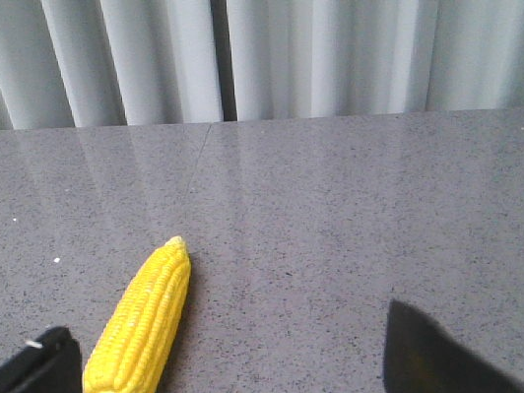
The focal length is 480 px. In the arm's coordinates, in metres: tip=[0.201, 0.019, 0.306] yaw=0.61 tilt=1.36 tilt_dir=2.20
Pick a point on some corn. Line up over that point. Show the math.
Corn: at (143, 330)
Spot straight below the gripper: below the picture
Offset right in the picture ≈ -0.080 m
Offset up in the picture ≈ 0.161 m
Picture right, in the arm's axes = (cos(yaw), sin(yaw)) = (cos(0.61), sin(0.61)) = (0.820, 0.573)
Picture up, in the arm's axes = (-sin(yaw), cos(yaw)) = (-0.573, 0.820)
Move = offset right · picture right + offset up · picture up = -0.080 · (0.820, 0.573) + 0.161 · (-0.573, 0.820) = (-0.158, 0.086) m
Target = tip + move = (0.201, 0.019) + (-0.158, 0.086) = (0.043, 0.105) m
Length of the move = √((-0.158)² + 0.086²) = 0.180 m
Already lined up (within 0.02 m)? 0.180 ≥ 0.02, so no
